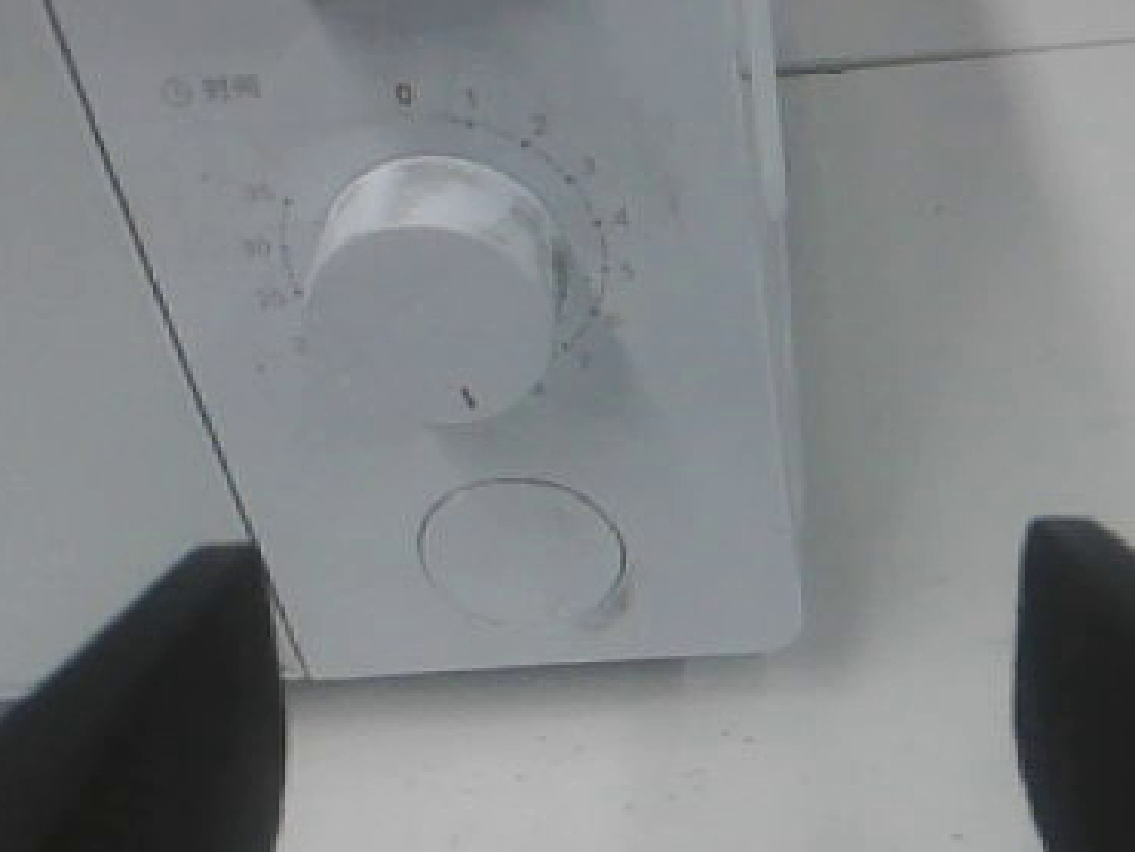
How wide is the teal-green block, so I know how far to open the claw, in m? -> I can't see the teal-green block here.
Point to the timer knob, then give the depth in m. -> [430, 286], 0.210 m
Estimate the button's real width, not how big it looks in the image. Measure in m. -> 0.034 m
